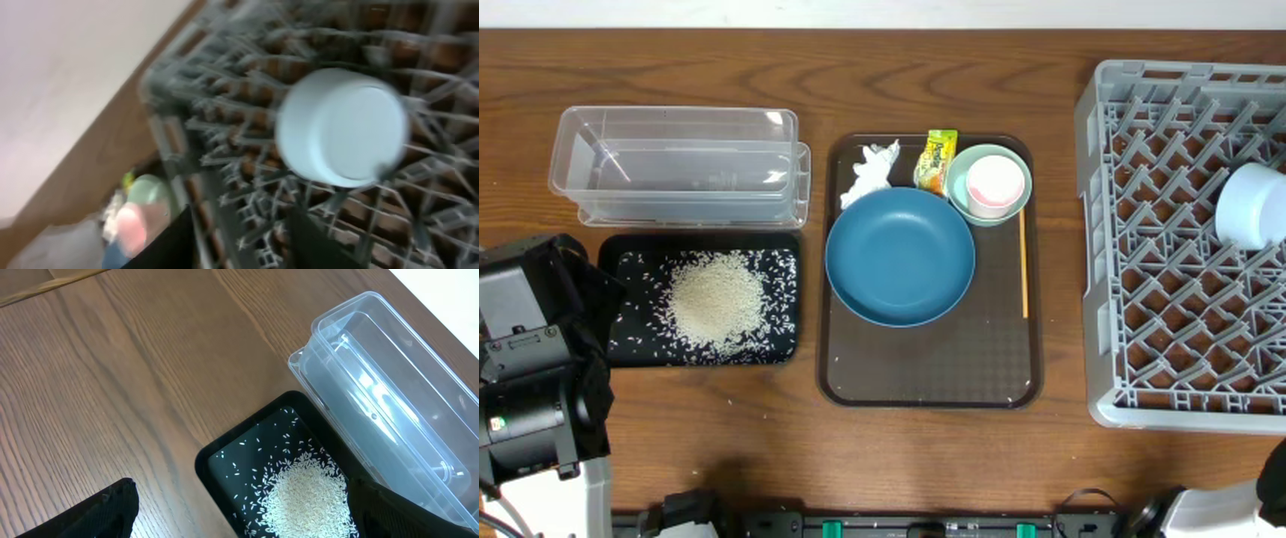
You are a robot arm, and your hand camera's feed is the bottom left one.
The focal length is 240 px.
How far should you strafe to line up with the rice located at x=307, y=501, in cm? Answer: 9.3 cm to the right
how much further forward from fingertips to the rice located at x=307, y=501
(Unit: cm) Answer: approximately 17.4 cm
